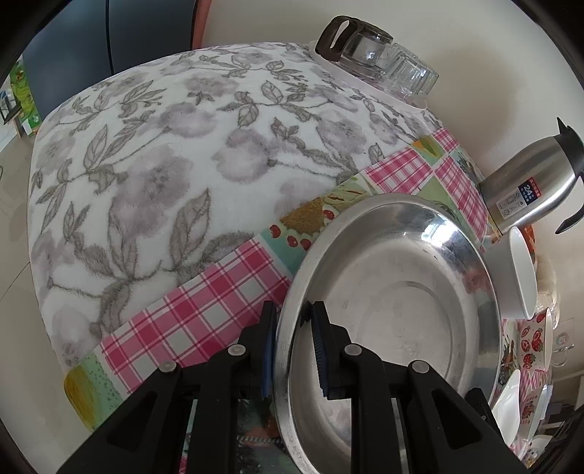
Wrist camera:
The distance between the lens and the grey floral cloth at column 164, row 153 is 15 cm.
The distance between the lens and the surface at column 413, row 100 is 32 cm.
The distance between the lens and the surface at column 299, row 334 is 12 cm.
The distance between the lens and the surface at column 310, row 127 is 20 cm.
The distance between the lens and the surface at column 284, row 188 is 16 cm.
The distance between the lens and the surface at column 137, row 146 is 14 cm.
